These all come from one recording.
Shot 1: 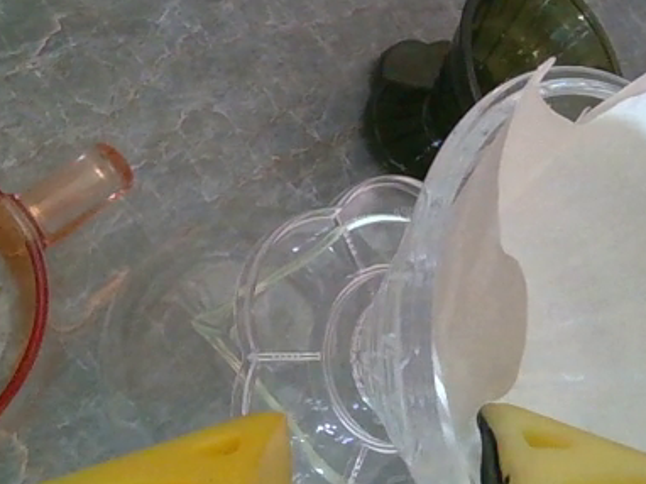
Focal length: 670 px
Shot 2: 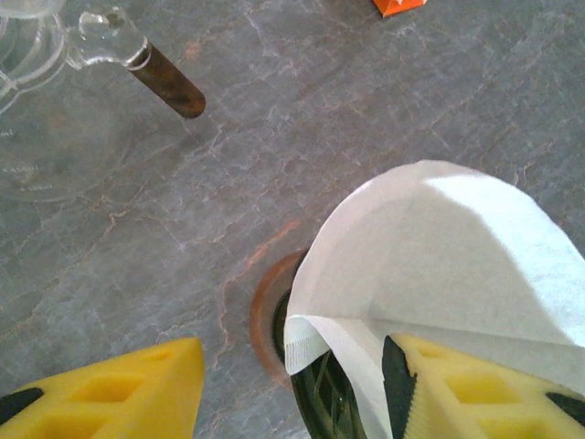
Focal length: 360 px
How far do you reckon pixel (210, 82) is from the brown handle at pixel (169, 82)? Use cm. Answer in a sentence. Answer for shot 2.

As the crow flies, pixel (210, 82) to the brown handle at pixel (169, 82) is 8.5 cm.

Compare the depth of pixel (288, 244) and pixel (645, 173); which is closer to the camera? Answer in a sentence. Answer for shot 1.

Between pixel (288, 244) and pixel (645, 173), the one closer to the camera is pixel (645, 173).

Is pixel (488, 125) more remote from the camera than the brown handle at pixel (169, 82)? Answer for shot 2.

yes

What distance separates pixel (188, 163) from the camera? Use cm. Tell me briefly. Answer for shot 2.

The camera's distance to pixel (188, 163) comes out to 27.8 cm.

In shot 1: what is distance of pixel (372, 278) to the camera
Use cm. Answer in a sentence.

As far as I can tell, pixel (372, 278) is 17.9 cm from the camera.

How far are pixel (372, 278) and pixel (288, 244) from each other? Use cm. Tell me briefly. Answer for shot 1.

The distance from pixel (372, 278) to pixel (288, 244) is 2.5 cm.

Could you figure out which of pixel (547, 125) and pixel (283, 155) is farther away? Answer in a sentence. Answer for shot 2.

In terms of distance to the camera, between pixel (547, 125) and pixel (283, 155) the larger belongs to pixel (547, 125).

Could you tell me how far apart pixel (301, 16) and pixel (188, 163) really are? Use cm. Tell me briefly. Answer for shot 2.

As the crow flies, pixel (301, 16) to pixel (188, 163) is 17.5 cm.

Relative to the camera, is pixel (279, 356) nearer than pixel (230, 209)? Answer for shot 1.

yes

